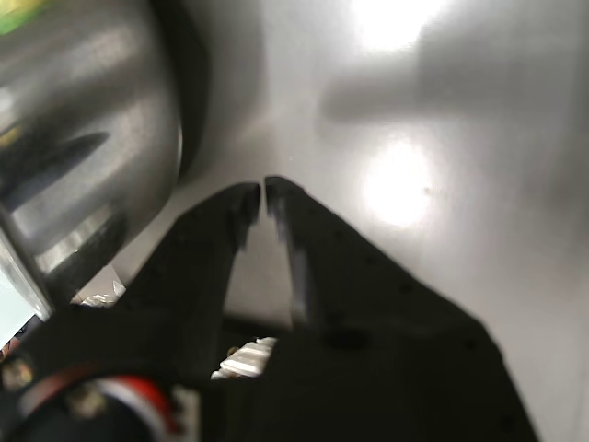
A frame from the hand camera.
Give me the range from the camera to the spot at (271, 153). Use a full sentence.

From the viewpoint of this photo, the spot at (271, 153) is 16.0 cm away.

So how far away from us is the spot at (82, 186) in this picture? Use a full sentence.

The distance between the lens and the spot at (82, 186) is 11.8 cm.

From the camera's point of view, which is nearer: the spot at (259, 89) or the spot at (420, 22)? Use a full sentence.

Looking at the spot at (259, 89) and the spot at (420, 22), what sits nearer the lens is the spot at (420, 22).

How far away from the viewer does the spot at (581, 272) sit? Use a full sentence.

The distance from the camera to the spot at (581, 272) is 10.9 cm.

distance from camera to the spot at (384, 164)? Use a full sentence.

The camera is separated from the spot at (384, 164) by 13.5 cm.

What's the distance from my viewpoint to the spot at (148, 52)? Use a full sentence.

Measured from the camera, the spot at (148, 52) is 12.7 cm away.

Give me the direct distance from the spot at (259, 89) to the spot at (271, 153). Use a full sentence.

The Euclidean distance from the spot at (259, 89) to the spot at (271, 153) measures 2.8 cm.

